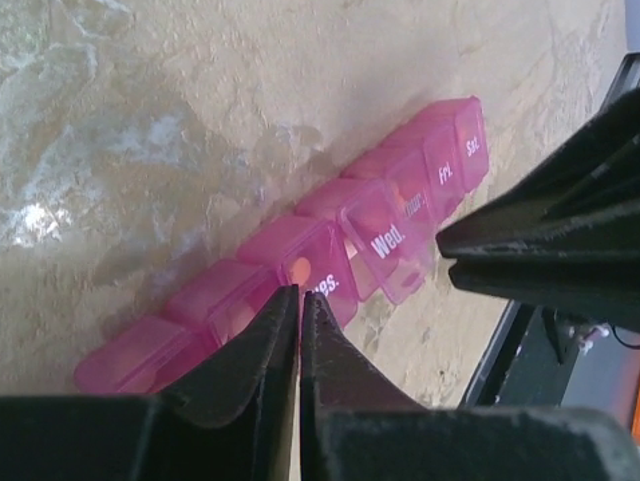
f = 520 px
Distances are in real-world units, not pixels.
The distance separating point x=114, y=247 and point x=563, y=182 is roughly 5 inches.
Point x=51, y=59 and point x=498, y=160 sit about 10 inches from each other.
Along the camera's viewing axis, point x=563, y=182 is 6 inches out.
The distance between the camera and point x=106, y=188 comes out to 5 inches.
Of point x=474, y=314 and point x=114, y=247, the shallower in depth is point x=114, y=247.
